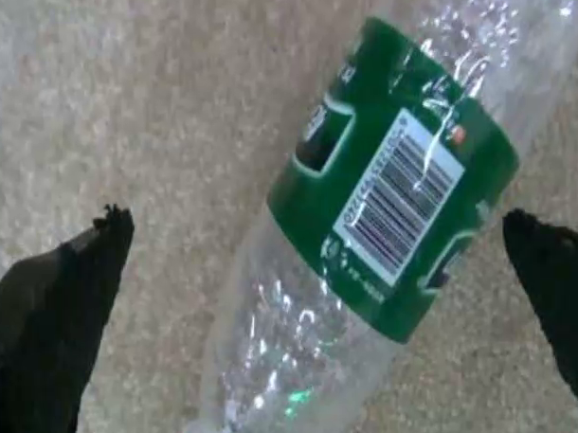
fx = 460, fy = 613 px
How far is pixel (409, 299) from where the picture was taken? 13.0 centimetres
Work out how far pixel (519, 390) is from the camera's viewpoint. 17.2 centimetres
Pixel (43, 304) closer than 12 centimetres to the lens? Yes
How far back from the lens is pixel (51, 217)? 20.9 centimetres
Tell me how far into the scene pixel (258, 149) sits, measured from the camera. 19.2 centimetres
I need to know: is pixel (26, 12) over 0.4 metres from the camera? No
